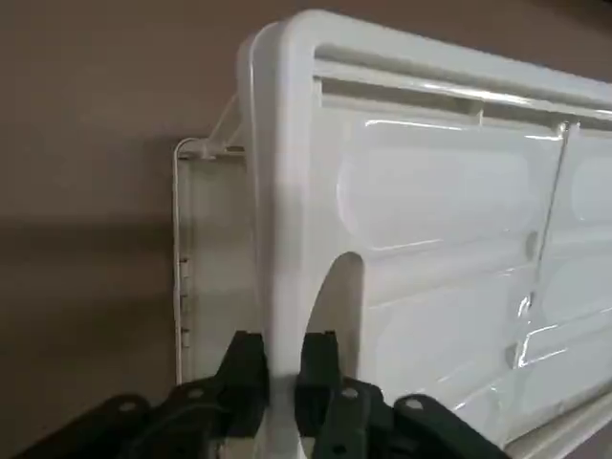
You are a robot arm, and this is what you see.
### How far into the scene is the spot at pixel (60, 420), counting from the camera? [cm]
29.5

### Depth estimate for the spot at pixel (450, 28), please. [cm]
44.0

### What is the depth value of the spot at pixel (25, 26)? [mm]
257

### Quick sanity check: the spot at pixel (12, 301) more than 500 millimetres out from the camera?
No

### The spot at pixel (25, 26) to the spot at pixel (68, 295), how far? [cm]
19.6

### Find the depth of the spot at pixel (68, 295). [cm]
28.8

